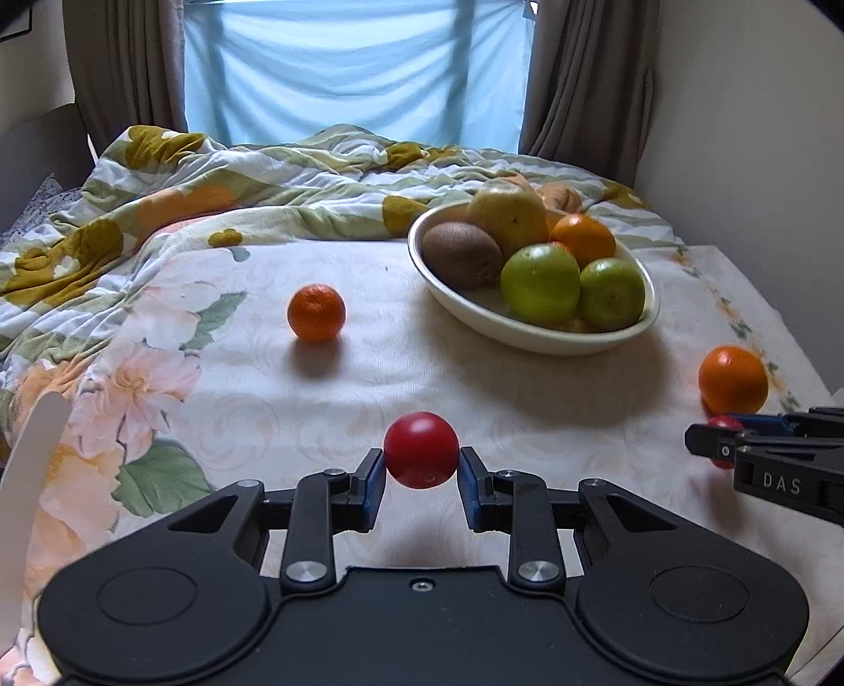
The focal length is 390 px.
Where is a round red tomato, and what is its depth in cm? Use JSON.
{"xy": [420, 444], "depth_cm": 13.7}
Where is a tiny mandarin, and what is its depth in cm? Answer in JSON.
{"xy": [317, 308], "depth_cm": 22.9}
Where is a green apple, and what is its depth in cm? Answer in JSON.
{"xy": [611, 282], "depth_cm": 23.8}
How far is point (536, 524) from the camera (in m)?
0.078
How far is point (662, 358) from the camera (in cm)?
26.1
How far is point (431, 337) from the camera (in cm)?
25.7
